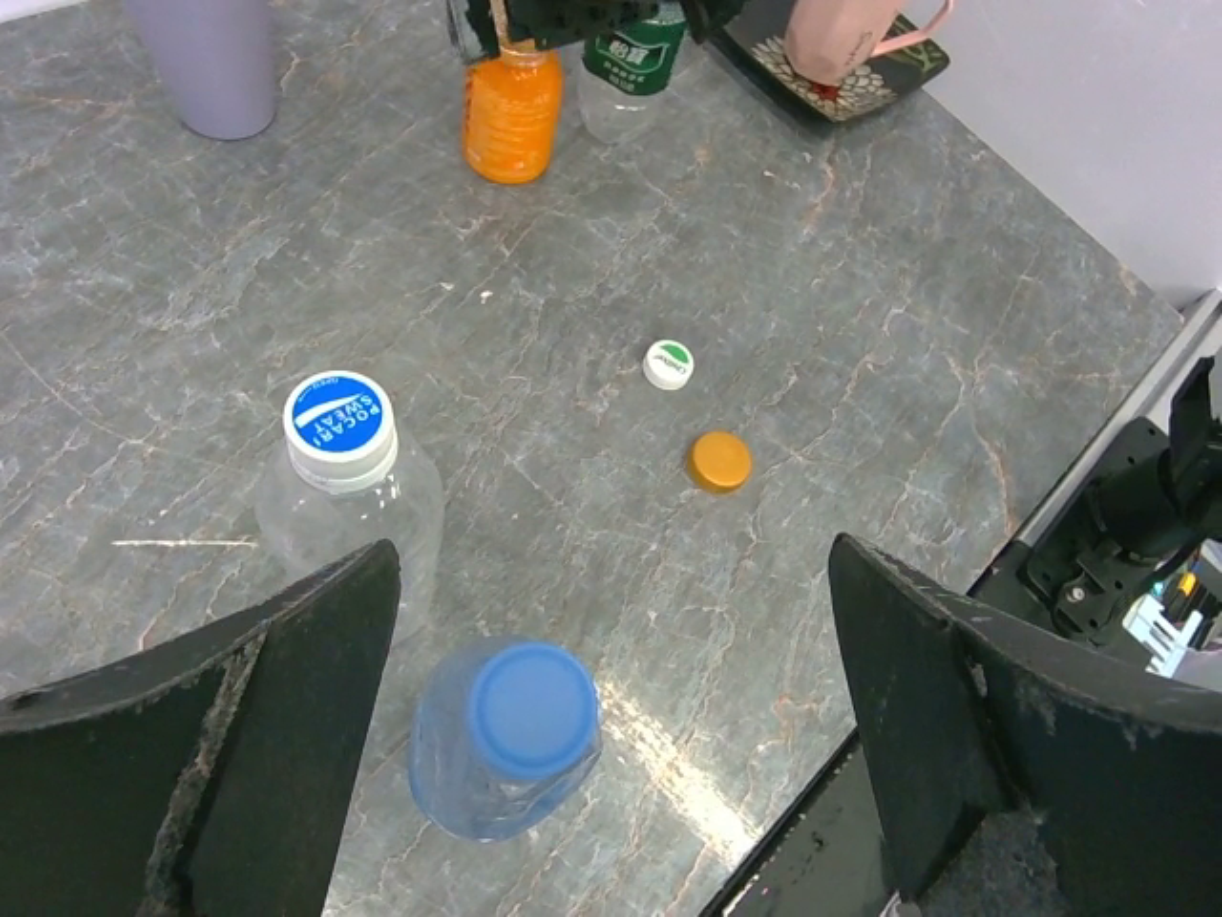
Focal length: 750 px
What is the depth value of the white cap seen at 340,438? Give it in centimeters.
In this image, the depth of the white cap seen at 340,438 is roughly 20.8 centimeters.
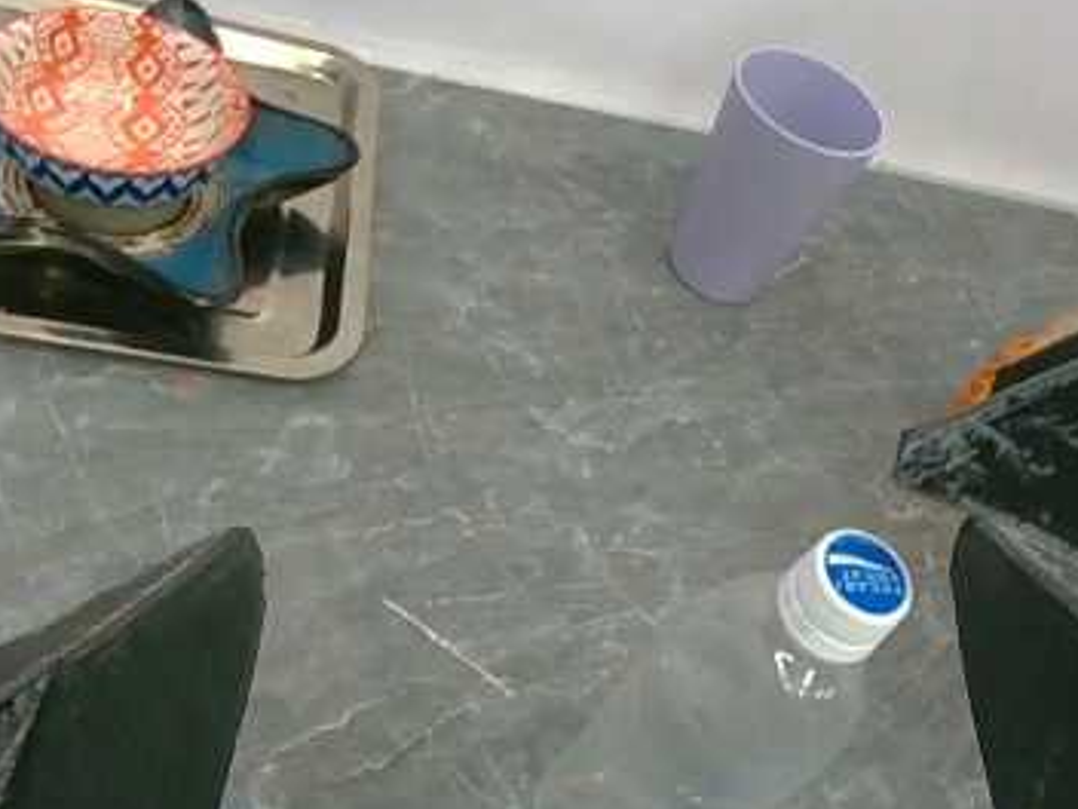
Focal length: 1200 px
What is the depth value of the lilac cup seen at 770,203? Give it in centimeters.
In this image, the depth of the lilac cup seen at 770,203 is roughly 63.8 centimeters.
